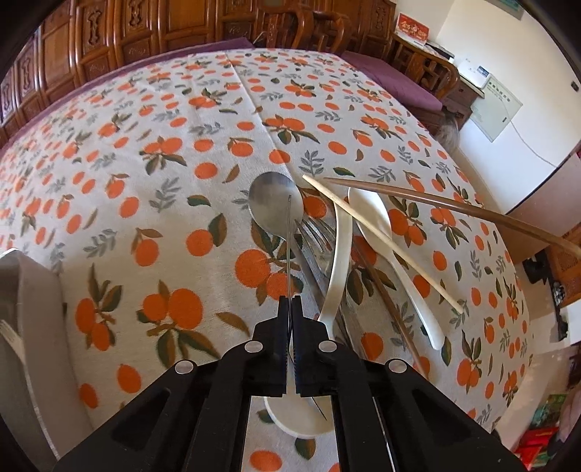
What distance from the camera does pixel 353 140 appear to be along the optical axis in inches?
9.22

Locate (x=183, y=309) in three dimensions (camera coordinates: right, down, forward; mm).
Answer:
(-70, 41, 130)

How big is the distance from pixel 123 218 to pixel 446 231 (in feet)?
1.04

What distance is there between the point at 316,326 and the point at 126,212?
0.563 ft

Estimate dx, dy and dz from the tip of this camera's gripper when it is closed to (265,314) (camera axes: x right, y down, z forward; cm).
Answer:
(-1.5, 0.8, 0.8)

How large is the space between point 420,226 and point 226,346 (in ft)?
0.66

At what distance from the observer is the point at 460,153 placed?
3.906 feet

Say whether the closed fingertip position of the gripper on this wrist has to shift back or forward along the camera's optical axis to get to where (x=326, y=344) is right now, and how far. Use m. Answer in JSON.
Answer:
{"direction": "back", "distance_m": 0.050}

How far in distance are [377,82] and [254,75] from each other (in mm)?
573

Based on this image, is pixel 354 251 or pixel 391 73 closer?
pixel 354 251

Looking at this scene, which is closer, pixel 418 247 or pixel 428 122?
pixel 418 247

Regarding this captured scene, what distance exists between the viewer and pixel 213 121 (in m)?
0.21

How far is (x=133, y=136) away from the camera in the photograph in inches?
7.41

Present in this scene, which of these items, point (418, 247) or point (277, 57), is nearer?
point (418, 247)

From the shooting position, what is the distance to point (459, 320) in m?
0.16

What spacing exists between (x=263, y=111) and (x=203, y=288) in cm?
21.5

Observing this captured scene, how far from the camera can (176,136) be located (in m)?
0.19

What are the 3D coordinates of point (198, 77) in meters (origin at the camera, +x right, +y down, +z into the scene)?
(-0.150, -0.277, 0.264)

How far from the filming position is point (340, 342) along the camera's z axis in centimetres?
13.7

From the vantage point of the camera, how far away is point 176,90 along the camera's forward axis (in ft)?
0.79

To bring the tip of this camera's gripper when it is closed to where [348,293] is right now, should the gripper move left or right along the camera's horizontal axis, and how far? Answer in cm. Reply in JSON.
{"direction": "right", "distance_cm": 4.2}

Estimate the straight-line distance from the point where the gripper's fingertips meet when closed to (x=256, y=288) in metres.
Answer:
0.03

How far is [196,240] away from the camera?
0.15 metres

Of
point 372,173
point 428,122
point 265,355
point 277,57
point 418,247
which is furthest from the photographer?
point 428,122

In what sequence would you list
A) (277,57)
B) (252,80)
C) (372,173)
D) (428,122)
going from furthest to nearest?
(428,122), (277,57), (252,80), (372,173)

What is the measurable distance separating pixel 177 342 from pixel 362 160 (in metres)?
0.24

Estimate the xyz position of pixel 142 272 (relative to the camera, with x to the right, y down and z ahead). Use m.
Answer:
(-0.105, 0.018, 0.134)
